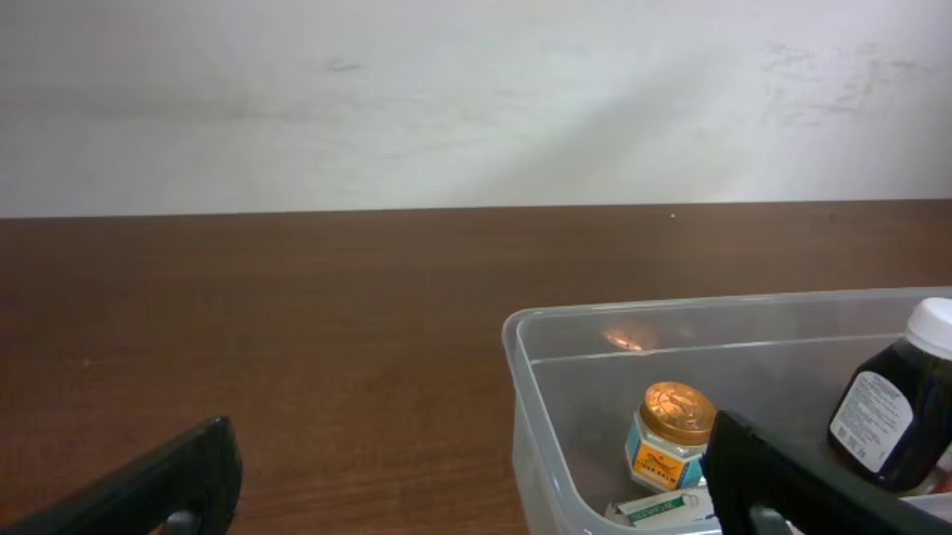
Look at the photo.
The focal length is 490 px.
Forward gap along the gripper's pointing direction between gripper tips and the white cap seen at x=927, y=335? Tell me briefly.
Roughly 13.8 cm.
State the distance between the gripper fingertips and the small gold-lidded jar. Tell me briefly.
Estimated at 19.5 cm.
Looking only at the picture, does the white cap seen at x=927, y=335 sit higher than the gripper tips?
Yes.
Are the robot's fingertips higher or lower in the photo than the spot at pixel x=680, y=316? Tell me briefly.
In the photo, the robot's fingertips appear lower than the spot at pixel x=680, y=316.
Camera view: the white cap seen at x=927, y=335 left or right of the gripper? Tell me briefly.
The answer is right.
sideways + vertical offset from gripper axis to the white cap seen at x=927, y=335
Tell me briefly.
Shift 23.4 cm right and 6.8 cm down.
